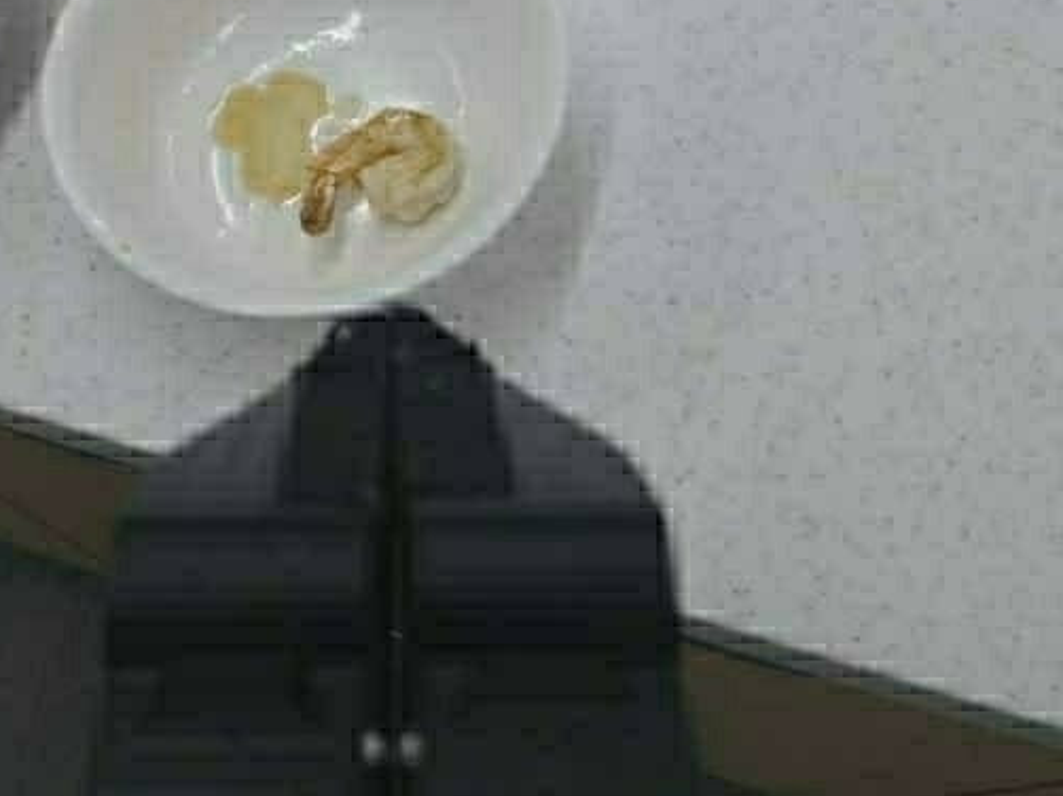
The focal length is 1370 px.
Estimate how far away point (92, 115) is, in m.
0.375
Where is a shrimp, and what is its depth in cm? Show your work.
Pixel: (401, 155)
Opposite edges: (309, 176), (458, 160)
Span in pixels = sqrt((458 - 309)**2 + (176 - 160)**2) = 150 px
Actual span ~ 4.2 cm
Depth = focal length * actual span / span in pixels = 1370 * 4.2 / 150 = 38.4 cm
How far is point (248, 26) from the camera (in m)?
0.403
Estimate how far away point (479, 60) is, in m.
0.385
